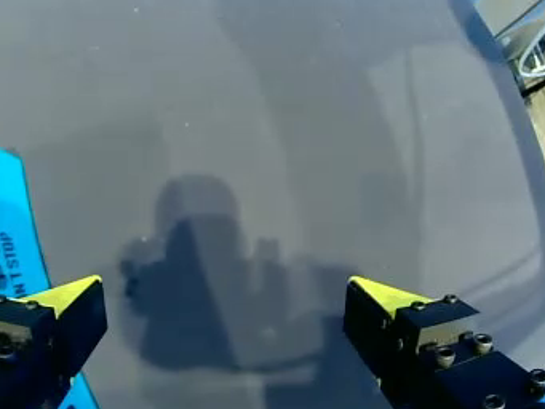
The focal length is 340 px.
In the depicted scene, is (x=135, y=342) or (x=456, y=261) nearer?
(x=135, y=342)

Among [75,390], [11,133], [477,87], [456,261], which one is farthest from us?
[477,87]

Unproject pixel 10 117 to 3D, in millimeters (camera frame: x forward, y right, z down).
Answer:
(258, -263, -80)

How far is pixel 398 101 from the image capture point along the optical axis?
0.34 m

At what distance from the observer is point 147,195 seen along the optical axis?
11.11 inches

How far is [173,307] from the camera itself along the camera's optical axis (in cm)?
27.8

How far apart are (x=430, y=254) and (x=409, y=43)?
9.67 inches

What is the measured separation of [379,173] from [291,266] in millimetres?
126

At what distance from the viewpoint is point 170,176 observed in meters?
0.29

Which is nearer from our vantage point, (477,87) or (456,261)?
(456,261)

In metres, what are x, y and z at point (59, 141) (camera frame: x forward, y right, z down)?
(0.268, -0.199, -0.055)

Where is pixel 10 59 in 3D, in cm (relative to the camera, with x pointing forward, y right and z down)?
(26.0, -28.3, -14.9)

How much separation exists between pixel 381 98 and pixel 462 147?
0.401ft

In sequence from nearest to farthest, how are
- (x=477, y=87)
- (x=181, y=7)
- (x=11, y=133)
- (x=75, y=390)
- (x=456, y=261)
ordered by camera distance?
(x=75, y=390) < (x=11, y=133) < (x=181, y=7) < (x=456, y=261) < (x=477, y=87)

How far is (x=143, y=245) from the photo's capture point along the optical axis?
27.8 centimetres

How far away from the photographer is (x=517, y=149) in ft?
1.24

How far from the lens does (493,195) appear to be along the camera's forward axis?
1.177ft

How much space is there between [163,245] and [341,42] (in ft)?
0.91

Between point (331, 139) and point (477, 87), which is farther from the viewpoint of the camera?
point (477, 87)

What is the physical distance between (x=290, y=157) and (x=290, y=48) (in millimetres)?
116

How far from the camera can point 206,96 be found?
301mm

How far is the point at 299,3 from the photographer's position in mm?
331

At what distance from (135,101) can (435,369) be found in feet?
1.01
